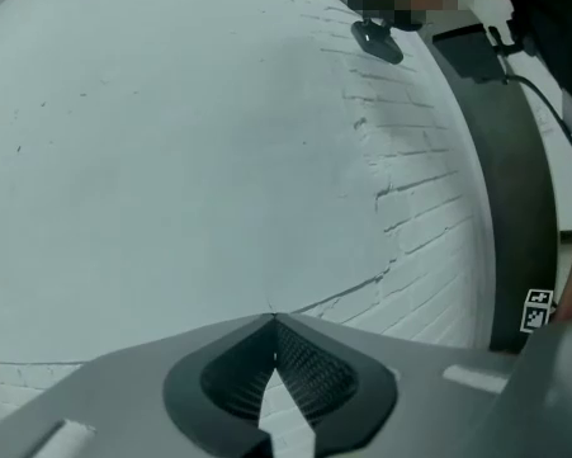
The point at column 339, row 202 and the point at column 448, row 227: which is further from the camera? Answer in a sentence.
The point at column 448, row 227 is more distant.
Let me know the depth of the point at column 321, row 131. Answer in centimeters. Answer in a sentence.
It's about 27.9 cm away.
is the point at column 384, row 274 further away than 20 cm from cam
yes
